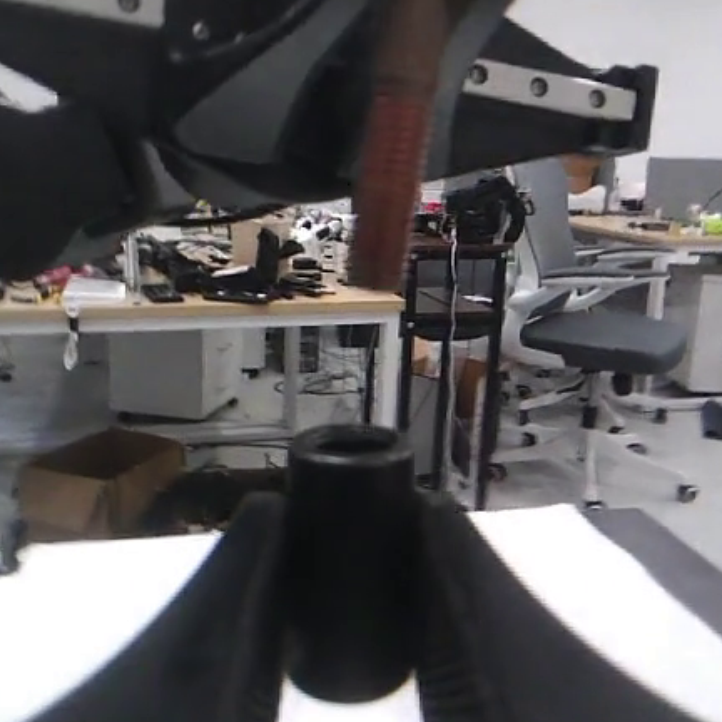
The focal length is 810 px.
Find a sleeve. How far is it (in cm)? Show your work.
Location: (350, 544)
Edge pixels: (353, 425), (353, 702)
Size in pixels = 702 - 425 = 277 px
Physical size ≈ 3.5 cm
Depth = focal length × physical size / size in pixels = 810 × 3.5 / 277 = 10.2 cm
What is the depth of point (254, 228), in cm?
208.7
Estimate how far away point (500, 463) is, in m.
2.868
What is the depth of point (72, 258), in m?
0.284
